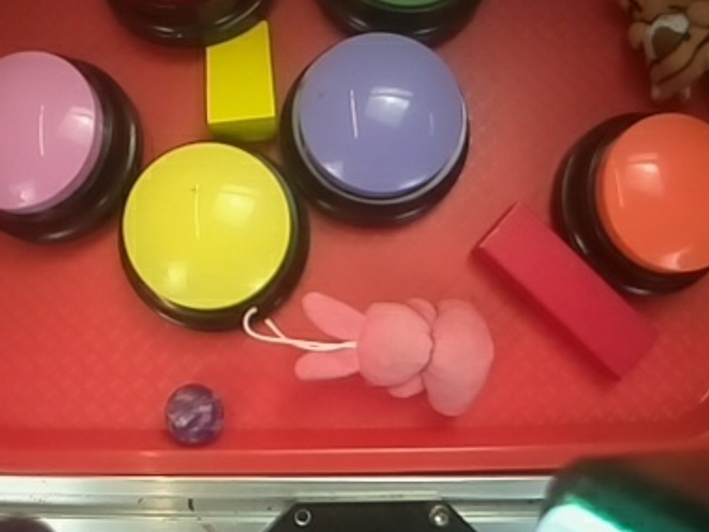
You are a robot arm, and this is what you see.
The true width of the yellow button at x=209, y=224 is 7.8 centimetres.
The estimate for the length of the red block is 9.1 centimetres.
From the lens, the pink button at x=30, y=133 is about 24.8 centimetres away.
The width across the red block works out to 2.9 centimetres.
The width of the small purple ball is 2.5 centimetres.
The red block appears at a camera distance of 27.6 centimetres.
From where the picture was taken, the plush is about 24.9 centimetres away.
